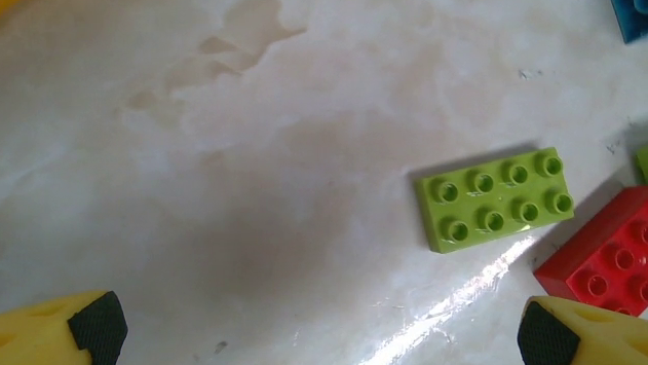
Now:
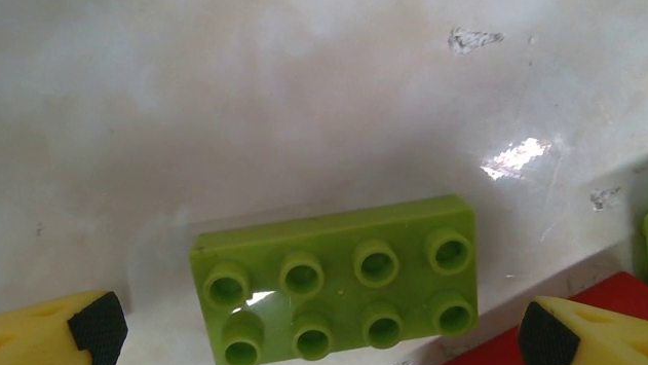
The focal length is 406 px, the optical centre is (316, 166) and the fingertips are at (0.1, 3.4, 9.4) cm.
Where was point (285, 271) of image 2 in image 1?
[477, 179]
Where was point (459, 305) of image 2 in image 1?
[564, 195]
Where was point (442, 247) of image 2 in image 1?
[548, 162]
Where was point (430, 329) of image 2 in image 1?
[553, 211]
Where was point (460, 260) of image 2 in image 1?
[558, 169]
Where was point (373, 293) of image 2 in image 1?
[519, 190]
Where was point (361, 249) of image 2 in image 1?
[511, 164]
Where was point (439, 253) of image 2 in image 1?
[547, 166]
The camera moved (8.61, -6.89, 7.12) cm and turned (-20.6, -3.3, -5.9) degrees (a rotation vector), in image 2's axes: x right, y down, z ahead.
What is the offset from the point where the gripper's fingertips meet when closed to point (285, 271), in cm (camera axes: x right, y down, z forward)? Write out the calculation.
Same point in image 1: (477, 179)
Lens distortion: small
Without the rotation = (477, 179) rotated by (20.6, 3.3, 5.9) degrees = (519, 46)
Shift in x = 519 - 285 = 234 px
Pixels from centre = 519 - 316 = 203 px
Depth = (focal length * move right - pixels from centre * move ahead) / shift = (406 * 8.61 - 203 * 7.12) / 234 = (3495.66 - 1445.36) / 234 = 2050.3 / 234 = 8.8 cm
Right of the camera = (x - centre x) * depth / focal length = (285 - 316) * 8.8 / 406 = -0.7 cm
Down from the camera = (y - centre y) * depth / focal length = (271 - 166) * 8.8 / 406 = 2.3 cm
Offset = (right, down, depth) - fingertips = (-0.7, 2.3, 8.8) - (0.1, 3.4, 9.4) = (-0.8, -1.1, -0.6) cm
Would the fingertips close on that exact spot? maybe
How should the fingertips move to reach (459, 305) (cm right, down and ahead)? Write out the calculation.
Same point in image 1: (564, 195)
Lens distortion: small
Without the rotation = (564, 195) rotated by (20.6, 3.3, 5.9) degrees = (608, 73)
Shift in y = 73 - 305 = -232 px
Pixels from centre = 73 - 166 = -93 px
Depth = (focal length * move down - pixels from centre * move ahead) / shift = (406 * (-6.89) - (-93) * 7.12) / (-232) = (-2797.34 - (-662.16)) / (-232) = -2135.18 / (-232) = 9.2 cm
Right of the camera = (x - centre x) * depth / focal length = (459 - 316) * 9.2 / 406 = 3.2 cm
Down from the camera = (y - centre y) * depth / focal length = (305 - 166) * 9.2 / 406 = 3.1 cm
Offset = (right, down, depth) - fingertips = (3.2, 3.1, 9.2) - (0.1, 3.4, 9.4) = (3.1, -0.3, -0.2) cm
Would the fingertips close on that exact spot? maybe
